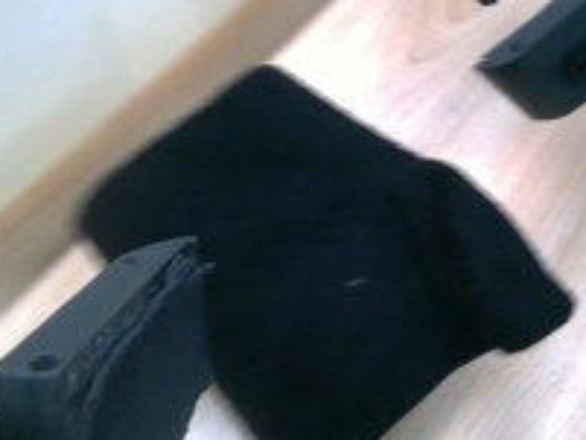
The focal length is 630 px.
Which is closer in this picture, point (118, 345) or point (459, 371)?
point (118, 345)

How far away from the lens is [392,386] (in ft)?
0.508

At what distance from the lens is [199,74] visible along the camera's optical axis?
231 mm

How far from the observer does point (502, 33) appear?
242 millimetres

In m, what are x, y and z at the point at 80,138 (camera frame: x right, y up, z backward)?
(-0.065, 0.025, -0.210)

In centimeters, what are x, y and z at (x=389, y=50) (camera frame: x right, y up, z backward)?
(3.7, 6.4, -23.8)

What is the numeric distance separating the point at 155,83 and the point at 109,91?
0.023 metres

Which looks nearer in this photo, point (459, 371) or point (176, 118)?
point (459, 371)

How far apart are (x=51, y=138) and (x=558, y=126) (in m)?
0.167

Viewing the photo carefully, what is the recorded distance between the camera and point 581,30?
0.126 m

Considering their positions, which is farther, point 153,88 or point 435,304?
point 153,88

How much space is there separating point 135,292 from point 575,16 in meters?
0.103

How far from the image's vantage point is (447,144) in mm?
214

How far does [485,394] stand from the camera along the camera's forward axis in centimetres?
16.9

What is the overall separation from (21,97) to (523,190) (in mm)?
151

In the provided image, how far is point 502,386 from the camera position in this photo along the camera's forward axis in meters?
0.170

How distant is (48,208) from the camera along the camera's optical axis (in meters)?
0.204

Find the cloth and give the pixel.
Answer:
(327, 278)
